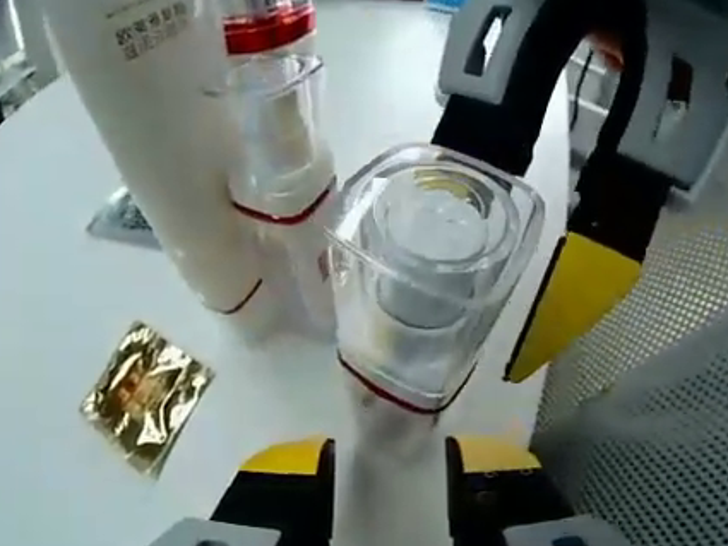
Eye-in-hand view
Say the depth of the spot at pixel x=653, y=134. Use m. ~0.060 metres
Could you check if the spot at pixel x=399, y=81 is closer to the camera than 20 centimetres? No
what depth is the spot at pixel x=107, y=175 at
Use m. ~0.263 metres
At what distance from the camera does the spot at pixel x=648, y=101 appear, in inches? ~2.4 inches
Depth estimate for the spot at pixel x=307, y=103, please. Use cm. ~8.9 centimetres
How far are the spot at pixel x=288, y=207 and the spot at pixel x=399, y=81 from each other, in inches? ~12.4 inches
